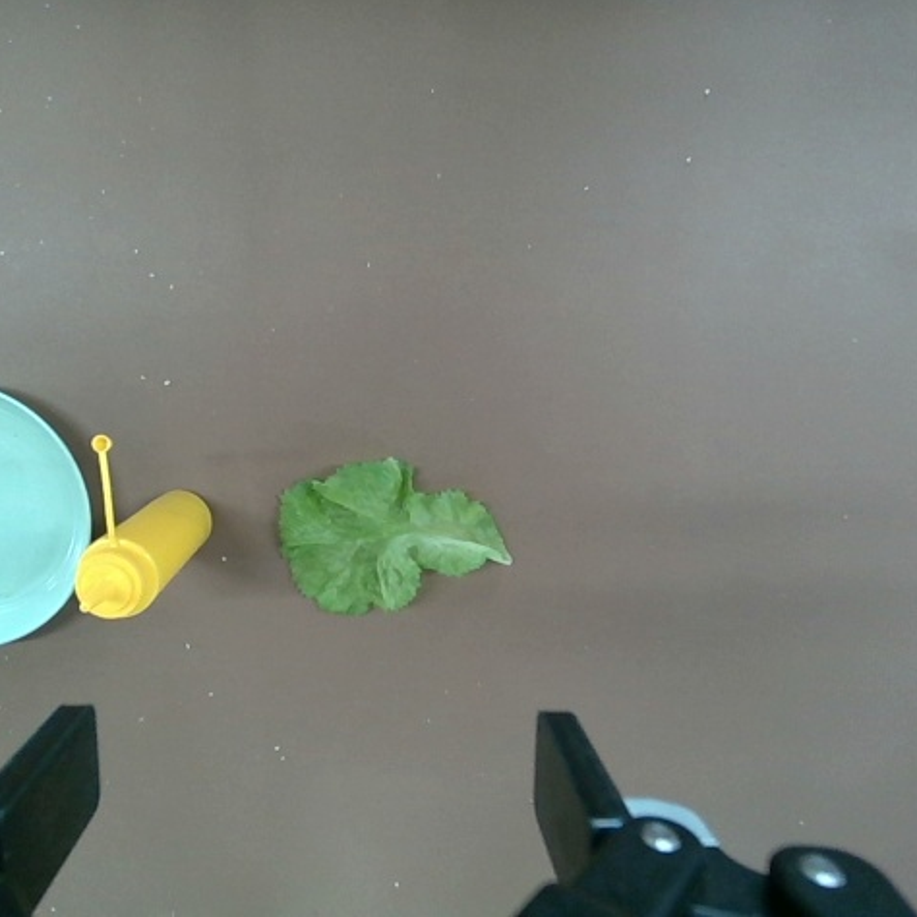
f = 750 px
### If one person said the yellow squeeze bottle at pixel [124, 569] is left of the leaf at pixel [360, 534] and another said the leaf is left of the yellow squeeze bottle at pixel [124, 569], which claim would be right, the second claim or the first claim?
The first claim.

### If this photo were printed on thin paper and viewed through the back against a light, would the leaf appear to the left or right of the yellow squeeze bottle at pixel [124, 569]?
Left.

